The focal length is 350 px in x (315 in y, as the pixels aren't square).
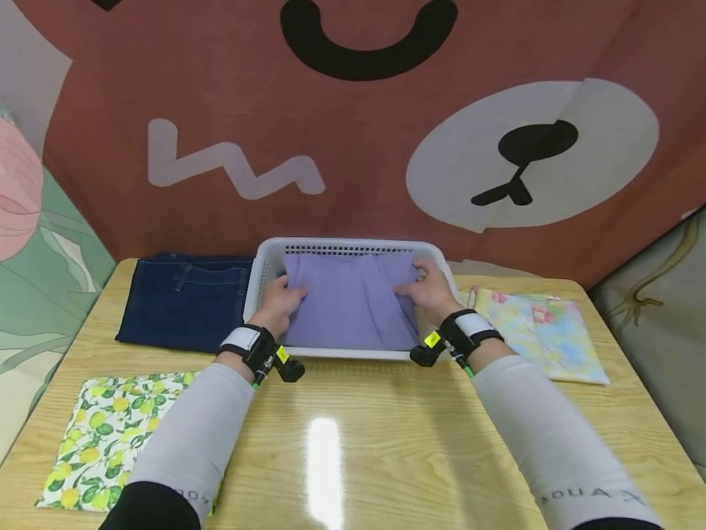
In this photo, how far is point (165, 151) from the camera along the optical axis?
0.504 m

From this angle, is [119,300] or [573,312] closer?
[119,300]

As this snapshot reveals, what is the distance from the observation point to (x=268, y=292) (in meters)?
0.518

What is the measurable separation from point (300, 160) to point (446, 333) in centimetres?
34.3

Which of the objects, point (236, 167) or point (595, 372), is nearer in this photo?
point (236, 167)

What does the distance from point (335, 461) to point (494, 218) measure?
1.648ft

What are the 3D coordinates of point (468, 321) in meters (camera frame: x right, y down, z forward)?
(0.145, 0.080, 0.471)

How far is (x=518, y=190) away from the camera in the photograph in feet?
1.954

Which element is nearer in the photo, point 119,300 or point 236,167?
point 236,167

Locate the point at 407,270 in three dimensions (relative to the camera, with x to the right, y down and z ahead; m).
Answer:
(0.097, 0.012, 0.656)

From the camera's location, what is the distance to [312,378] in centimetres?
58.4

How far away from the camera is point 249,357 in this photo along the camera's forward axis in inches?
16.15

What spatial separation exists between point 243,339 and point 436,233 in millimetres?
413

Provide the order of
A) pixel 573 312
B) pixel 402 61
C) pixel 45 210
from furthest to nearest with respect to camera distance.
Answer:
pixel 573 312 > pixel 45 210 > pixel 402 61

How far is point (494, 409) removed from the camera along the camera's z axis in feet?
1.306

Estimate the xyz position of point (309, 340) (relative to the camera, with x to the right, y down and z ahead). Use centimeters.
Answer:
(-7.1, 13.3, 55.2)

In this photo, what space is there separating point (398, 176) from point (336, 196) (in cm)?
10.4

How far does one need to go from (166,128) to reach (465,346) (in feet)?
1.739

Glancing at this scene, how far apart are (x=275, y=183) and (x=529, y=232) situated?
45.9 centimetres

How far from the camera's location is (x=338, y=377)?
0.594 m

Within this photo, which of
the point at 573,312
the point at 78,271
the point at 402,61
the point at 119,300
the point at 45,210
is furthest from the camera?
the point at 573,312

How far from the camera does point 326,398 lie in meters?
0.564

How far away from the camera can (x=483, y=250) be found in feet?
2.339
